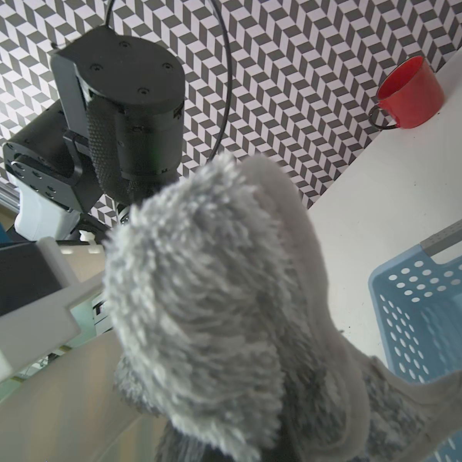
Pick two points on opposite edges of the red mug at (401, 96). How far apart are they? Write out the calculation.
Actual span: about 12.3 cm
Endpoints: (387, 76), (421, 124)
Apparent span = sqrt((421 - 387)^2 + (124 - 76)^2) = 59 px
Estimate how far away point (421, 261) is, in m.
0.285
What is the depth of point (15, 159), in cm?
20.1
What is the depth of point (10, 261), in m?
0.111
